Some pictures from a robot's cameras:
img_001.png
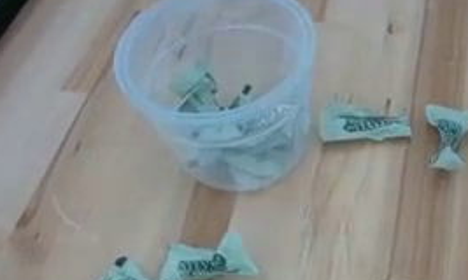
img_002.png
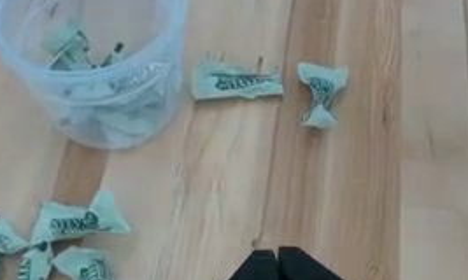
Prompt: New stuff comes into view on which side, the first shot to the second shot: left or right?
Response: right

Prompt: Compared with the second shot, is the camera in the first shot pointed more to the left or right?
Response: left

